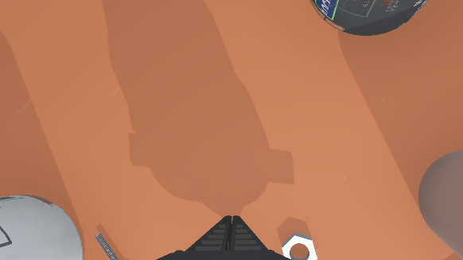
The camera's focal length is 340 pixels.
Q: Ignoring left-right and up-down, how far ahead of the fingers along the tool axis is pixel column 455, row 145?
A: Roughly 0.8 cm ahead of the tips.
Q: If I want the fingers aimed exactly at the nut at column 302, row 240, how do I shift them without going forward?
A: Move the gripper 3.6 cm to the right and 0.5 cm down.
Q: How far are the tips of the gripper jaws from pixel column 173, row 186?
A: Pixel column 173, row 186 is 4.1 cm away.
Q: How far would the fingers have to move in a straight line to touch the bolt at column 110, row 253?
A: Approximately 7.2 cm.
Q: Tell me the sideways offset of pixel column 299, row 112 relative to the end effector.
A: It's 3.7 cm to the right.
